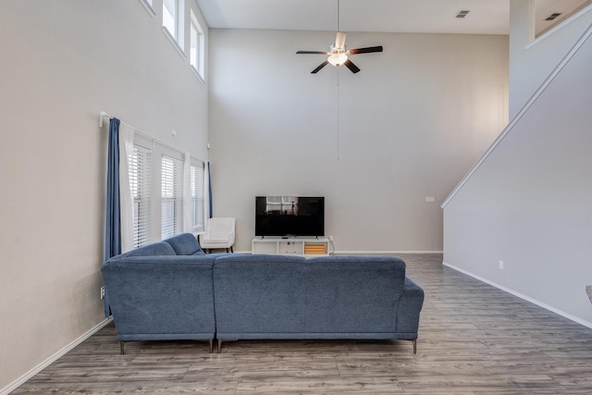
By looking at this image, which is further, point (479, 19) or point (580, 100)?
point (479, 19)

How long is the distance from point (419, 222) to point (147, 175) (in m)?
5.92

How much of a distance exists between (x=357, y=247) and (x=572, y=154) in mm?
4271

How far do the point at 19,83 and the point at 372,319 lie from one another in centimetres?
327

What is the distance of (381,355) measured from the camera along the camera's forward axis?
2.40m

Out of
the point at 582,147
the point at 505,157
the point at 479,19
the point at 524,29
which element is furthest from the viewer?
the point at 479,19

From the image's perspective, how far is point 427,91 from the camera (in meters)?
6.78

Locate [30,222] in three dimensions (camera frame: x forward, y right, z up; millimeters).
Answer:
(2082, -2002, -189)

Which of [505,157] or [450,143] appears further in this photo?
[450,143]

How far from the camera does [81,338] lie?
2.60 m

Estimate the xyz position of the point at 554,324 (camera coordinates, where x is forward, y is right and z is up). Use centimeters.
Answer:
(298, 280, -137)

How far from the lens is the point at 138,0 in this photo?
352cm

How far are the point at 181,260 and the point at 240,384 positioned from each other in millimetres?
1043

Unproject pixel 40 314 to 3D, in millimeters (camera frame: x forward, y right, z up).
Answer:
(2156, -2001, -912)

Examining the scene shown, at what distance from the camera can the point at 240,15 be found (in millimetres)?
6055

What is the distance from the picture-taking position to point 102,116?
113 inches

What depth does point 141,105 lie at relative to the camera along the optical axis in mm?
3637

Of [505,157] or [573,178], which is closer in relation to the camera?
[573,178]

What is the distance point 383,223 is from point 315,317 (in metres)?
4.79

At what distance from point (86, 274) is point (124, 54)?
251cm

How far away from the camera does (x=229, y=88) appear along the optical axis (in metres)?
6.63

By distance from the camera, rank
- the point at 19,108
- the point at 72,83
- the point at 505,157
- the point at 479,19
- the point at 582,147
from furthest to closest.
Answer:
the point at 479,19, the point at 505,157, the point at 582,147, the point at 72,83, the point at 19,108

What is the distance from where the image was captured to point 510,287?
397cm
